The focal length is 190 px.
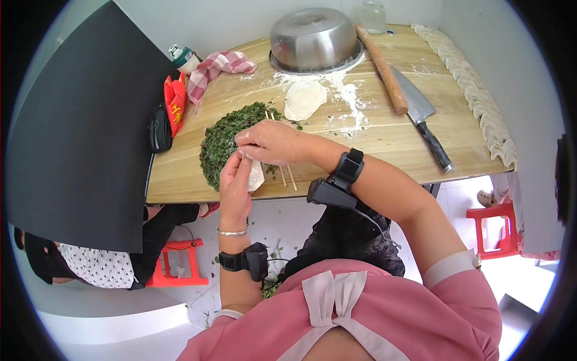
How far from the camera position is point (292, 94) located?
411 mm

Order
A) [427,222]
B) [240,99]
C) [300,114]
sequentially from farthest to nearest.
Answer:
[240,99] > [300,114] > [427,222]

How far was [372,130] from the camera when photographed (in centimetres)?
34.2

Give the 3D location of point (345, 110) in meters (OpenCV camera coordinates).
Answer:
(0.126, -0.153, 0.370)

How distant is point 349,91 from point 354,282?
391 millimetres

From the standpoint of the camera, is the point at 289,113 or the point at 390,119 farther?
the point at 289,113

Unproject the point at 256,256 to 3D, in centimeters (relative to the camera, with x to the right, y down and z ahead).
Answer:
(-5.2, 12.9, 29.4)

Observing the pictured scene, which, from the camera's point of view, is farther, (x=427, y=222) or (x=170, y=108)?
(x=170, y=108)

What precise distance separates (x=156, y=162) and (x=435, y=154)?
0.774m

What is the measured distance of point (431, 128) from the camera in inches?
11.28

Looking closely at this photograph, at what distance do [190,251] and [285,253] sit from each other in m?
0.627

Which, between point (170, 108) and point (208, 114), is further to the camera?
point (208, 114)

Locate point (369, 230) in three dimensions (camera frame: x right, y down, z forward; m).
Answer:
(0.202, 0.123, 0.414)

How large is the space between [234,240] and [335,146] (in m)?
0.234

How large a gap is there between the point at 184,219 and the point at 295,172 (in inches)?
31.79

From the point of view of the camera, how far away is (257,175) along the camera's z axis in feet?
1.028

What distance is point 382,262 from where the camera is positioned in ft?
1.242

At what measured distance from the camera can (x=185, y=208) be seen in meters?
0.893

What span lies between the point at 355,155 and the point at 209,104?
18.51 inches

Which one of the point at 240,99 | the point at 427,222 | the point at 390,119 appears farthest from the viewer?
the point at 240,99

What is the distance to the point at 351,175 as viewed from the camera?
25.5 cm

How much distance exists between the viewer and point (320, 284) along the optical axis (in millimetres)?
264

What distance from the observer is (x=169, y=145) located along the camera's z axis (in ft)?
1.635
